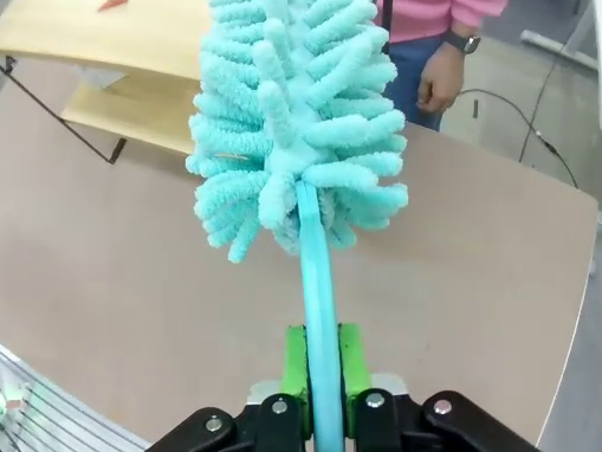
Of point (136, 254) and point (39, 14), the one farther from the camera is point (136, 254).
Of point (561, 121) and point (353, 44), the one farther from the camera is point (561, 121).
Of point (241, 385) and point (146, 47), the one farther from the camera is point (241, 385).
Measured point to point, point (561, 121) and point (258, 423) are 179.4 centimeters apart.
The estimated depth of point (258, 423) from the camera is 10.0 centimeters.
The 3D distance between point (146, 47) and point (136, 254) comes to 38.0 centimeters.
